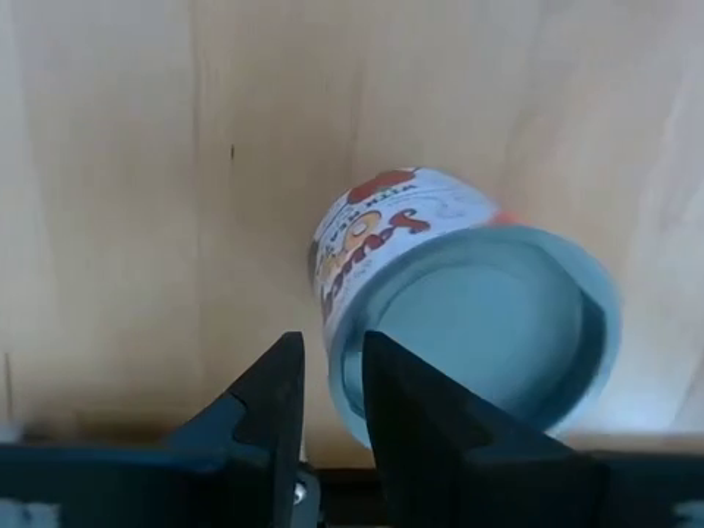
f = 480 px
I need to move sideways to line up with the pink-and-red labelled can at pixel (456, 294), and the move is 3 cm right.
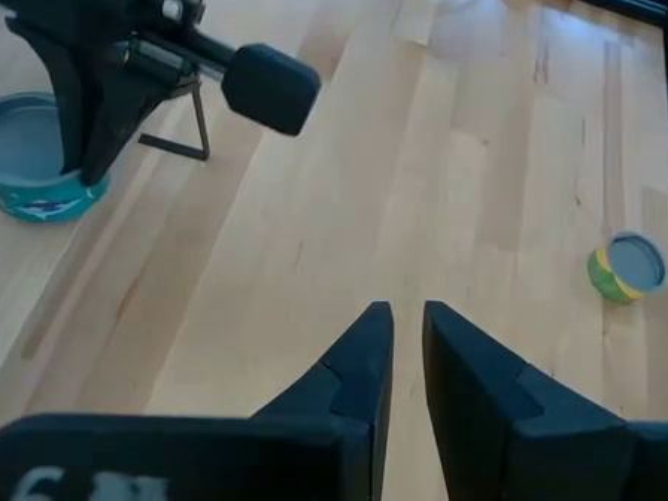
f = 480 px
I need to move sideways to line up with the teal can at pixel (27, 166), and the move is 18 cm left.
